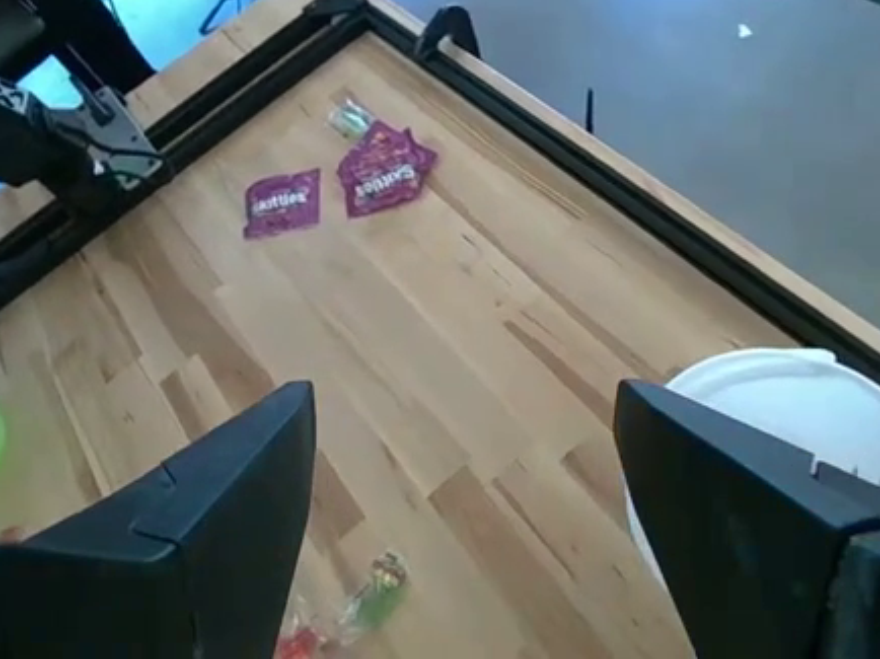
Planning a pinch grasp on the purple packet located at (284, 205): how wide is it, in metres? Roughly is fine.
The purple packet located at (284, 205): about 0.08 metres.
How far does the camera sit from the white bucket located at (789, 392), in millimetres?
Close to 356 millimetres.
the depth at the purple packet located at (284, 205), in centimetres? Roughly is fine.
Roughly 67 centimetres from the viewpoint.
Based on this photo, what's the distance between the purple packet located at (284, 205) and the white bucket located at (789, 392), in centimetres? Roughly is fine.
Roughly 48 centimetres.
